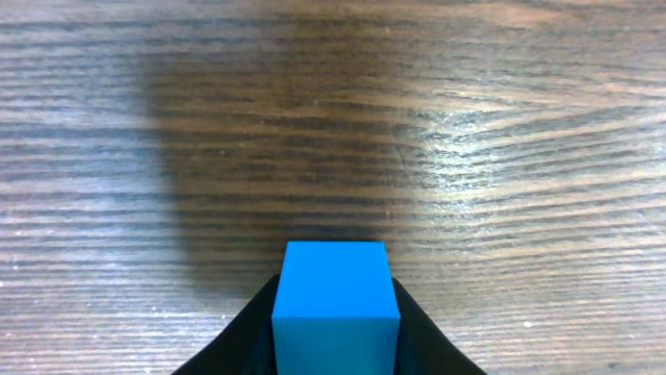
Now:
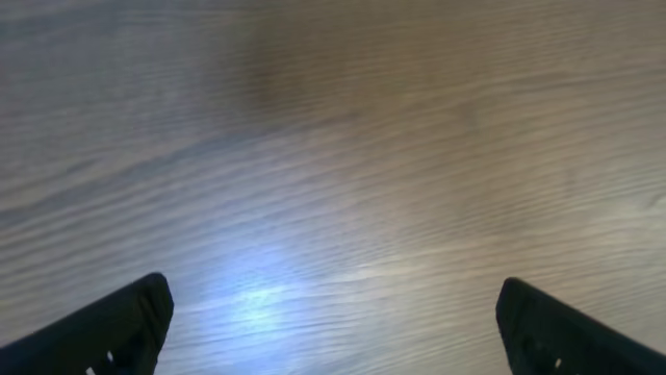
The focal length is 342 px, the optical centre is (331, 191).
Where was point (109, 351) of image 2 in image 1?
on the gripper
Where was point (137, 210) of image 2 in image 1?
out of view
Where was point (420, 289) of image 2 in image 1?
out of view
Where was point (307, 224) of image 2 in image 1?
out of view
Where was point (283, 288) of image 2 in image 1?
out of view
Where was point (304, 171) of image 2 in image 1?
out of view
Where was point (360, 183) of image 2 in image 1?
out of view
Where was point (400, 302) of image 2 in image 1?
out of view
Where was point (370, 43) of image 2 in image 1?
out of view
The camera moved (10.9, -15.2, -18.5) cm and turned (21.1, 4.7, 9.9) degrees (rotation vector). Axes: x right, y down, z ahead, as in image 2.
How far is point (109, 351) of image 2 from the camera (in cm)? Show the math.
Same point in image 1: it moves with the camera, so can't triangulate
Depth by eye ≈ 7.4 cm
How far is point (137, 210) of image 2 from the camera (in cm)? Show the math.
Same point in image 1: out of view, so can't triangulate
Depth by eye ≈ 24.9 cm
